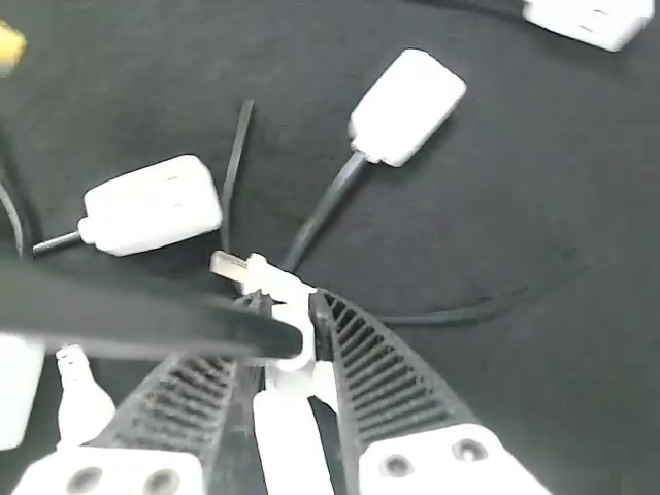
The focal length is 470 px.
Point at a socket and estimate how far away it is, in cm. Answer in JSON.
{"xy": [152, 204], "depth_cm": 19.3}
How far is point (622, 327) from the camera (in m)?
0.22
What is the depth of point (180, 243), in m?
0.21
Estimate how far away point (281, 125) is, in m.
0.23
